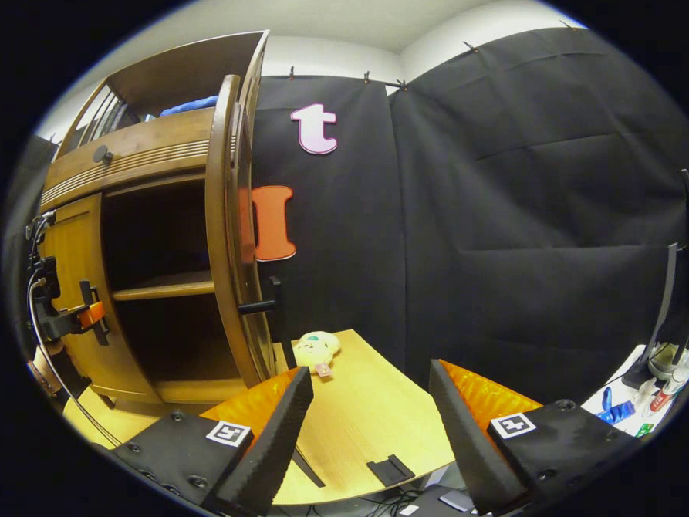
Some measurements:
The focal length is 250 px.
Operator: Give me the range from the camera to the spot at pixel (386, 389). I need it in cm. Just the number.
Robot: 58.7
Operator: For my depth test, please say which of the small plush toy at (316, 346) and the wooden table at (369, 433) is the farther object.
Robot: small plush toy
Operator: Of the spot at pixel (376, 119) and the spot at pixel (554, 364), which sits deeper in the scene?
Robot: spot at pixel (376, 119)
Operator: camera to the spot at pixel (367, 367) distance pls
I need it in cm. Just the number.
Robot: 72.6
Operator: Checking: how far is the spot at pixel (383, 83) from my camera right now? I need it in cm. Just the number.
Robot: 103.2
